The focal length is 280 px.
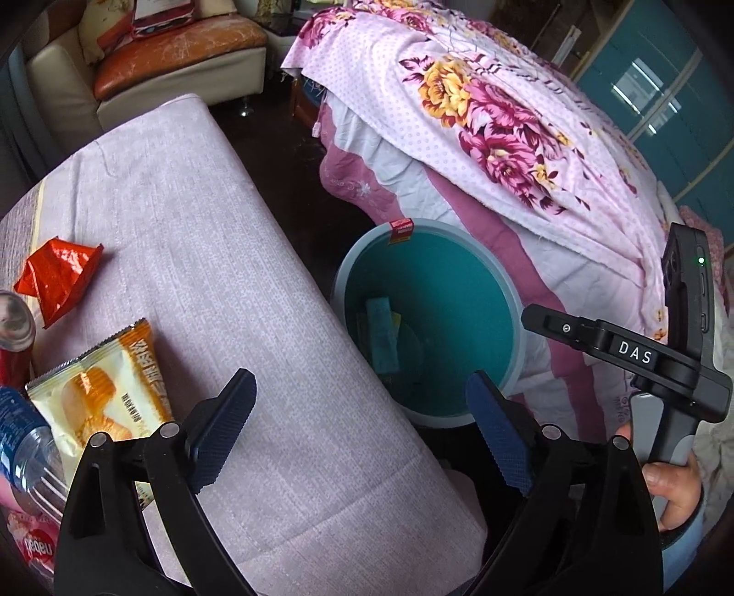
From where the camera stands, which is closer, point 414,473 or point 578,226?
point 414,473

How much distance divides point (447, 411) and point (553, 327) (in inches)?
6.29

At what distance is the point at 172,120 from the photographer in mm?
234

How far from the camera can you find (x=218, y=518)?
0.404ft

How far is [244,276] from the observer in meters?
0.190

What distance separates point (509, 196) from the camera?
313 mm

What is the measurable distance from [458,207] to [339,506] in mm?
403

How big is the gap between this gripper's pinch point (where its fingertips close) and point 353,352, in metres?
0.061

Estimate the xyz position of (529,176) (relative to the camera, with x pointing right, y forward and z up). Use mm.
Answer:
(202, 268, 146)

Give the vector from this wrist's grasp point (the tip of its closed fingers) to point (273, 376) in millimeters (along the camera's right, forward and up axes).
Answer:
(-55, 40, -15)

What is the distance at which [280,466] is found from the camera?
149 mm

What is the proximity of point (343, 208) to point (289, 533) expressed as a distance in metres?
0.872

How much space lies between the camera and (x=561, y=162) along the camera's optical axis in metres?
0.268

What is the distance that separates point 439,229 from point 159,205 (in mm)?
304

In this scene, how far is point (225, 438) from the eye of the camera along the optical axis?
80 millimetres

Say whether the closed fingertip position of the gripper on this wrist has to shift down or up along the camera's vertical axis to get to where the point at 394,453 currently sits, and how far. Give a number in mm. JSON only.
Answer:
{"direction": "down", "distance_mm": 68}

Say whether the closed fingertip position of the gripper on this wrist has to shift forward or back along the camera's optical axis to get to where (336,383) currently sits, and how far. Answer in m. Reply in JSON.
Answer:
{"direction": "forward", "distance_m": 0.047}

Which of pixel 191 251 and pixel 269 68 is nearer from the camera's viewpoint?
pixel 191 251

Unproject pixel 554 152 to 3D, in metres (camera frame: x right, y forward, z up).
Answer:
(0.268, 0.280, 0.201)

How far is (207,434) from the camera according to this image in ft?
0.227

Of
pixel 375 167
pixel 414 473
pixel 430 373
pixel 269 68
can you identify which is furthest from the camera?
pixel 269 68

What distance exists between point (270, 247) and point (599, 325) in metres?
0.224

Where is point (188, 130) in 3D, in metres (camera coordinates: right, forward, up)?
(-0.192, 0.233, 0.190)

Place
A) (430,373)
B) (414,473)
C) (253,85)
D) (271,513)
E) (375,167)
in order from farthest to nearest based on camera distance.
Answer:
(253,85) > (375,167) > (430,373) > (414,473) > (271,513)

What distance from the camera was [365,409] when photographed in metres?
0.175

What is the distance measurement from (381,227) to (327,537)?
0.291 m

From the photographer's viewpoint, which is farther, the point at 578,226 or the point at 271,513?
the point at 578,226
